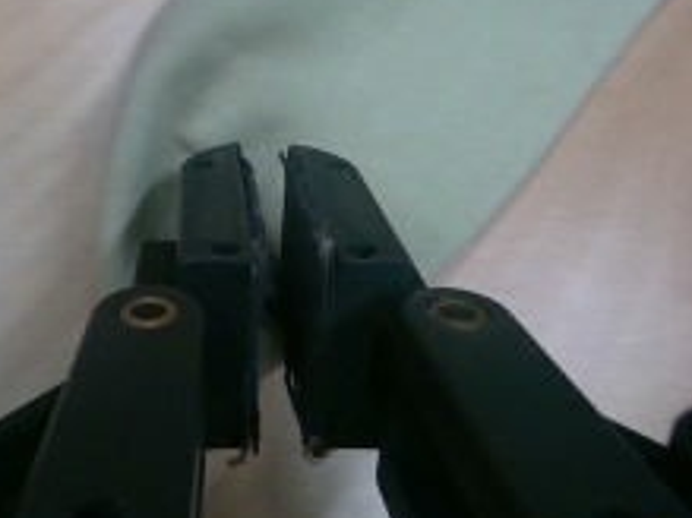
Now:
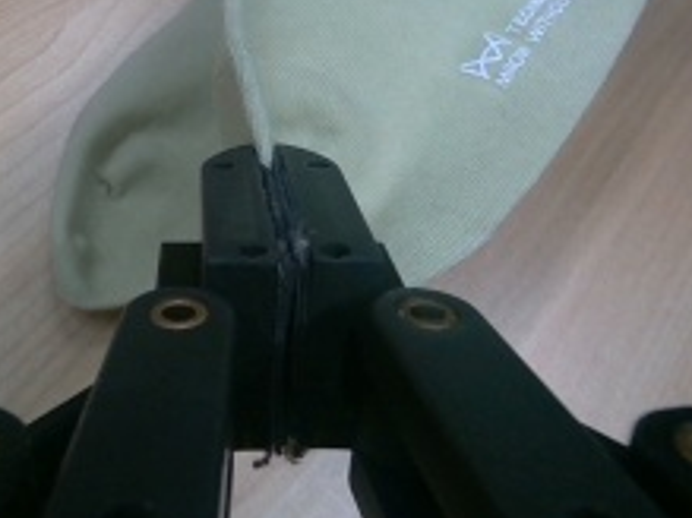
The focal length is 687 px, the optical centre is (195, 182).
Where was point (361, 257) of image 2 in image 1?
on the gripper
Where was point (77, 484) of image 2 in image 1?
on the gripper
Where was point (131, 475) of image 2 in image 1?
on the gripper
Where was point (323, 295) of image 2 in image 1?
on the gripper
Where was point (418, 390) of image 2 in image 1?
on the gripper
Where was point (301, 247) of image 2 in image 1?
on the gripper
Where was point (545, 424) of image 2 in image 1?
on the gripper
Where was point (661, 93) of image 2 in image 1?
out of view
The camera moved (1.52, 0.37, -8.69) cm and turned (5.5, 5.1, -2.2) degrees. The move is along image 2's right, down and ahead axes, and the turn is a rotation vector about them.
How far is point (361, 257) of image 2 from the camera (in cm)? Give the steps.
Match in image 1: it moves with the camera, so can't triangulate
Estimated depth: about 7.6 cm
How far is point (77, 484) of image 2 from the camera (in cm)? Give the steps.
Match in image 1: it moves with the camera, so can't triangulate
Estimated depth: about 5.2 cm
